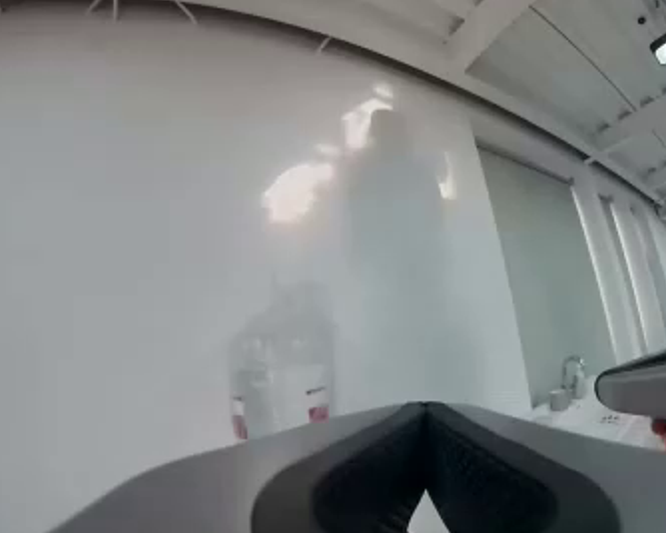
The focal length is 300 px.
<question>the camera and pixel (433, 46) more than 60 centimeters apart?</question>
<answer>Yes</answer>
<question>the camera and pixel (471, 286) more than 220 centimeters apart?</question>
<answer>No</answer>
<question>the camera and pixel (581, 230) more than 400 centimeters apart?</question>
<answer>No</answer>
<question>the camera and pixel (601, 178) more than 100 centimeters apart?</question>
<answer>Yes</answer>
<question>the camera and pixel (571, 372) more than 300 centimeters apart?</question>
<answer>No</answer>
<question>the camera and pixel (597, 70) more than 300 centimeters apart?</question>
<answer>No</answer>
